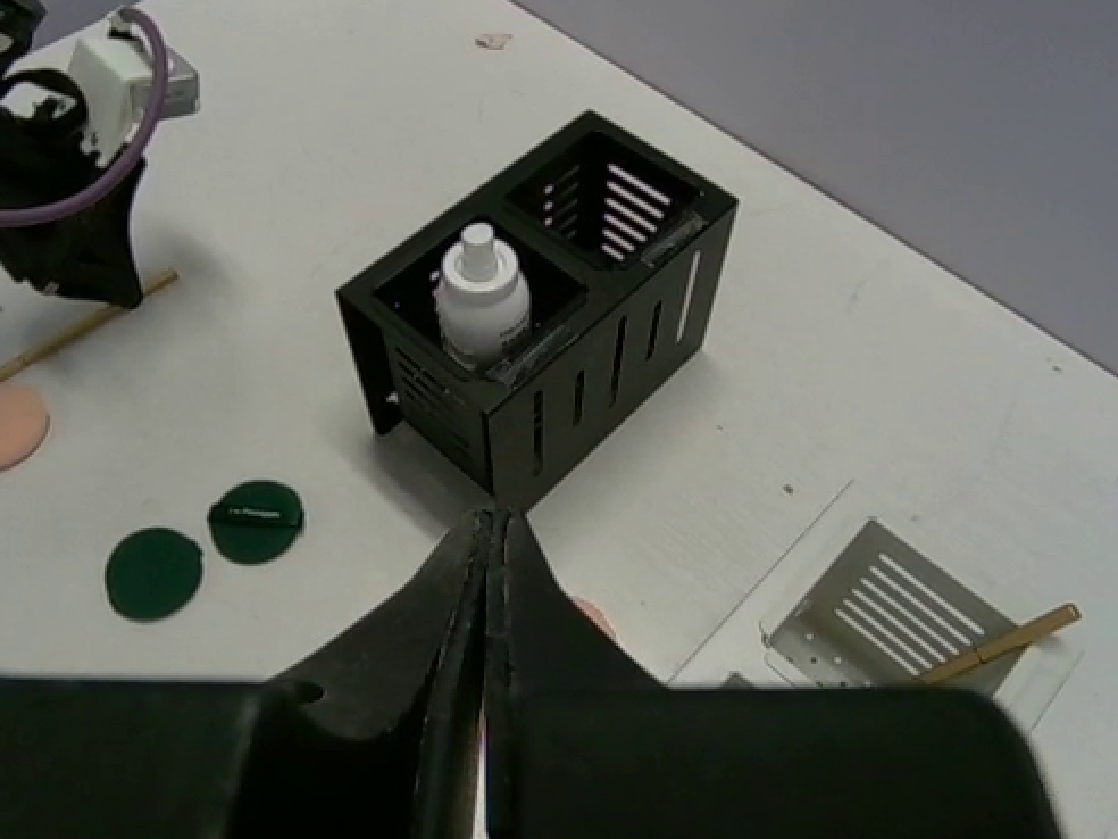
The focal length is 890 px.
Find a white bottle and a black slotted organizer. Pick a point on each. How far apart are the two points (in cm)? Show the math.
White bottle: pixel (482, 298), depth: about 40.0 cm
Black slotted organizer: pixel (614, 230), depth: about 54.6 cm
Gap across the image: about 9.6 cm
Depth gap = 54.6 - 40.0 = 14.6 cm
Total distance = sqrt(gap across the image^2 + depth gap^2) = sqrt(9.6^2 + 14.6^2) = 17.5 cm
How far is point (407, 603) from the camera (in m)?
0.102
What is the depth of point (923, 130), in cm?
57.0
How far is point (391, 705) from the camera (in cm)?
7.1
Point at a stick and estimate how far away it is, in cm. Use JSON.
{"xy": [164, 280], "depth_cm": 61.2}
